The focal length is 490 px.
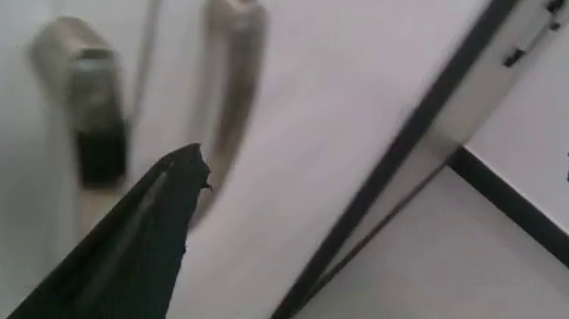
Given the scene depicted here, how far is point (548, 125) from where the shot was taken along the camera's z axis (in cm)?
96.3

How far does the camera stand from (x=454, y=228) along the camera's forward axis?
43.98 inches

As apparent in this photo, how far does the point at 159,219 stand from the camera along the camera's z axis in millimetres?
107

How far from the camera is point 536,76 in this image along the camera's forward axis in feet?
3.063

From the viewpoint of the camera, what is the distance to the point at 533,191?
1.044 m

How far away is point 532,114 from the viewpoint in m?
0.972

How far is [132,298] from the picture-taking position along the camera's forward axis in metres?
0.094

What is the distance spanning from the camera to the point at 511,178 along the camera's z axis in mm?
1063

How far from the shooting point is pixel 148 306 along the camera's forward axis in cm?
10.1
